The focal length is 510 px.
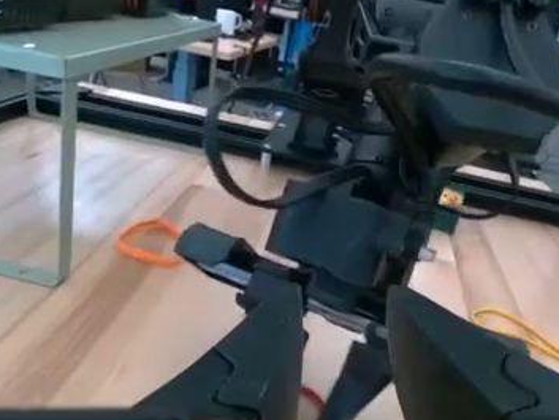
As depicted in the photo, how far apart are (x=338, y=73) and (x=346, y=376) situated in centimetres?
40.9

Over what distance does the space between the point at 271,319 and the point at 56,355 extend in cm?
24.9

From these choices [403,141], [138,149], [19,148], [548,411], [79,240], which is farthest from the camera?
[138,149]

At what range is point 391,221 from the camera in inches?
8.23

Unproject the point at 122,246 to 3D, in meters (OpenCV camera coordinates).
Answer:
(-0.122, 0.029, 0.406)

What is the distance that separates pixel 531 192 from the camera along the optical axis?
65.5 centimetres

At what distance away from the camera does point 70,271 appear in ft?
1.211

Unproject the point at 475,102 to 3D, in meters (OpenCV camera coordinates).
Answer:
(0.076, -0.041, 0.195)

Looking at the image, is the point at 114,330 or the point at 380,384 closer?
the point at 380,384

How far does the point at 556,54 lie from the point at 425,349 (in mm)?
180

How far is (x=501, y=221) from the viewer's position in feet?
1.975

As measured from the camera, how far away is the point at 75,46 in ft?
1.065

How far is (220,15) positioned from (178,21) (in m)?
1.572

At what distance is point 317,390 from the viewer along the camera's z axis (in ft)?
0.983

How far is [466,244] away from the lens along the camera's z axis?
52.3 cm

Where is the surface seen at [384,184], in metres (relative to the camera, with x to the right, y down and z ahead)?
(0.051, -0.012, 0.249)

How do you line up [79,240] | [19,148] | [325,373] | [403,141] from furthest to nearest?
[19,148], [79,240], [325,373], [403,141]

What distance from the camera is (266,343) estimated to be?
77 millimetres

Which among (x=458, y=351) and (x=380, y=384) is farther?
(x=380, y=384)

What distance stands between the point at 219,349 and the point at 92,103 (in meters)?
0.670

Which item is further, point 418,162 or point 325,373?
point 325,373

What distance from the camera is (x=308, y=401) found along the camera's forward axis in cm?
29.1

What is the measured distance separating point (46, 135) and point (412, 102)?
508mm
